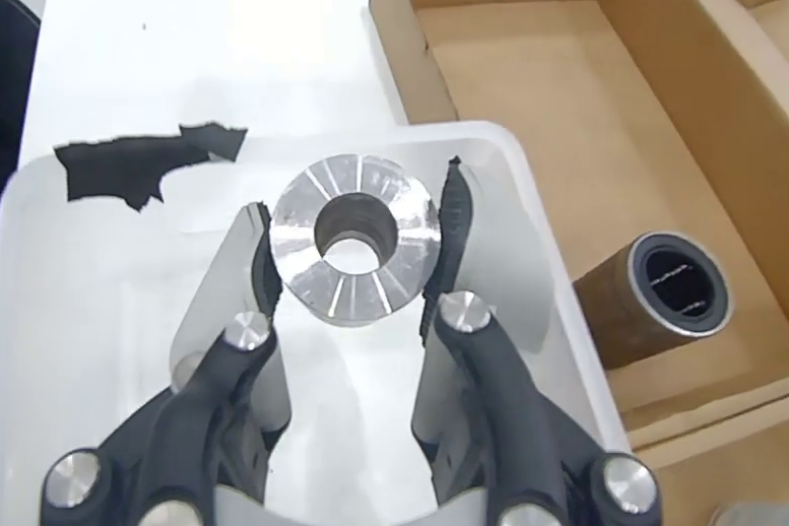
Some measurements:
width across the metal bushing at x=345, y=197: 4 centimeters
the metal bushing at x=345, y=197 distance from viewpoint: 12 centimeters
